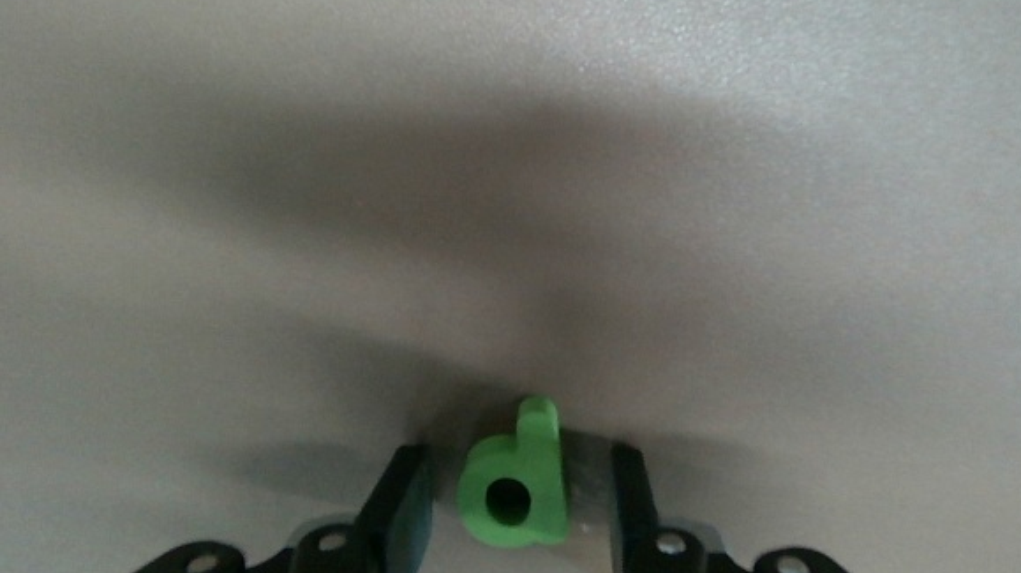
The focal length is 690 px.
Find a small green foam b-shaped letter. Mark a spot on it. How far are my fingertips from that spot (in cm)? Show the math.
Where the fingertips would meet: pixel (523, 485), depth ≈ 16.4 cm
Small green foam b-shaped letter: pixel (512, 485), depth ≈ 15.4 cm
Ahead = object depth − fingertip depth = 15.4 − 16.4 = -1.0 cm
Right of the fingertips ≈ -0.2 cm
Down from the fingertips ≈ -0.4 cm
Total distance = √(ahead² + right² + down²) = √((-1.0)² + (-0.2)² + (-0.4)²) = 1.1 cm
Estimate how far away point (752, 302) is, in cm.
14.6
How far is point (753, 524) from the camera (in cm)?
15.7
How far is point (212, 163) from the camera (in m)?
0.143
